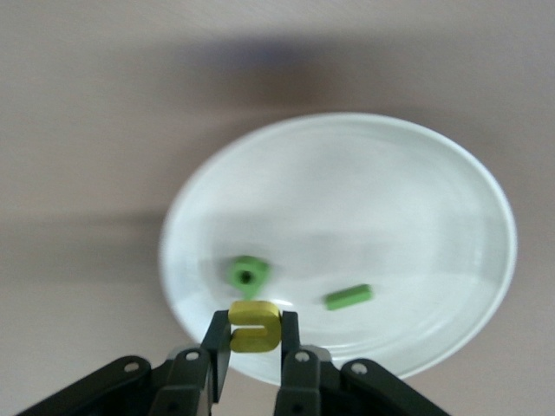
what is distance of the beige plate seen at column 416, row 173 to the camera About 17.9 centimetres from the camera.
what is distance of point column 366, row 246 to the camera About 20.5 centimetres from the camera.
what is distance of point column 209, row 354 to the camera About 12.1 centimetres from the camera.
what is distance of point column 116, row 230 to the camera About 21.1 centimetres from the camera.
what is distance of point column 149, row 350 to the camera About 26.3 centimetres from the camera.
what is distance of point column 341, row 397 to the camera About 10.5 centimetres from the camera.
